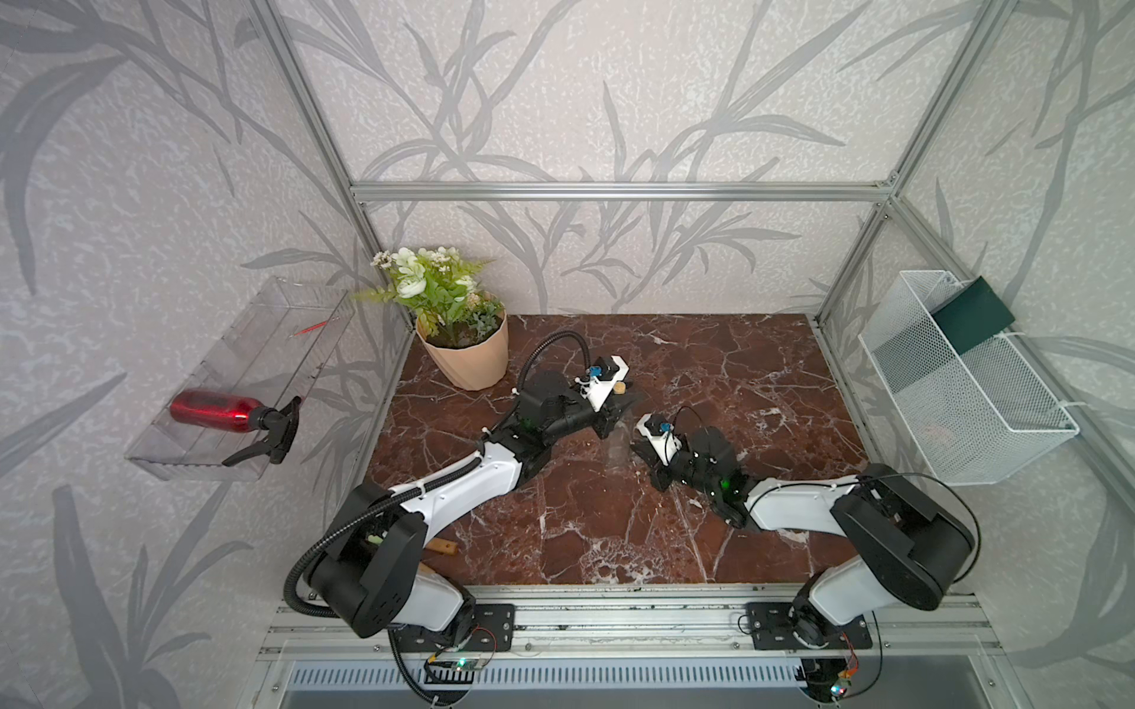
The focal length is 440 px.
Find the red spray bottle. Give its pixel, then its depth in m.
(217, 410), 0.558 m
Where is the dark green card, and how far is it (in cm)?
(975, 314), 74.3 cm
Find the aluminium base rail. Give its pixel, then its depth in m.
(531, 623), 0.766 m
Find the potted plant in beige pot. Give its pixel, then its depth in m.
(463, 331), 1.037 m
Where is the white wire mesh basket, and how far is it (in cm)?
(990, 418), 61.0 cm
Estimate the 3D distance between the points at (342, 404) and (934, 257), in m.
1.267
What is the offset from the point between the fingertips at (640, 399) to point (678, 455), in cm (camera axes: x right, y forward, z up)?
6.8, 0.3, -10.1
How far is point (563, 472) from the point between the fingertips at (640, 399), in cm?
28.2
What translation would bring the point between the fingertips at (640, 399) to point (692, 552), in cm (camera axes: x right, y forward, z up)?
10.5, 5.4, -29.9
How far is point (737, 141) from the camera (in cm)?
90.6
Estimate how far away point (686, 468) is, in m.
0.761
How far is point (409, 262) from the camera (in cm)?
87.0
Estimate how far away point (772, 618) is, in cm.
75.4
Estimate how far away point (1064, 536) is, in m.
0.638
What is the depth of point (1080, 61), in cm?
61.6
